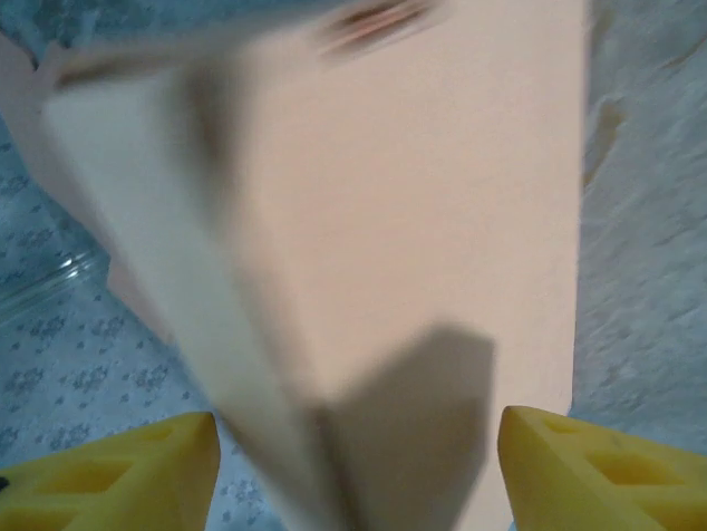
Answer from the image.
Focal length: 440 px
Q: The point at [604, 127] — depth, in mm?
A: 109 millimetres.
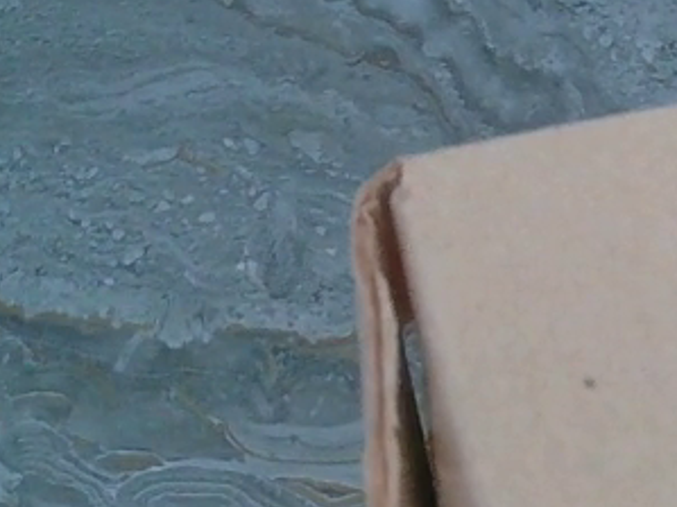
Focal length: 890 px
Q: The point at [530, 331] — depth, in mm?
A: 59 millimetres.
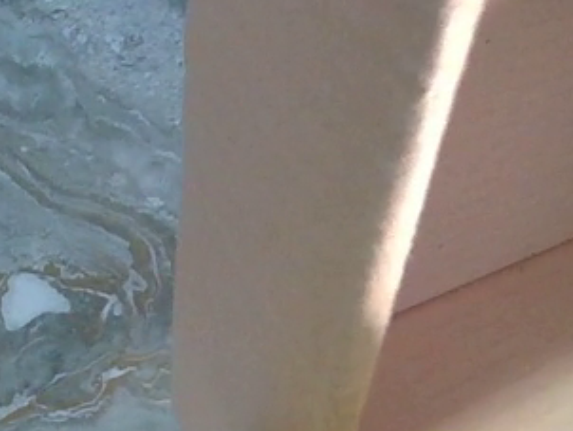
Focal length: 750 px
Q: The point at [332, 204] — depth, in mm?
A: 65 millimetres.
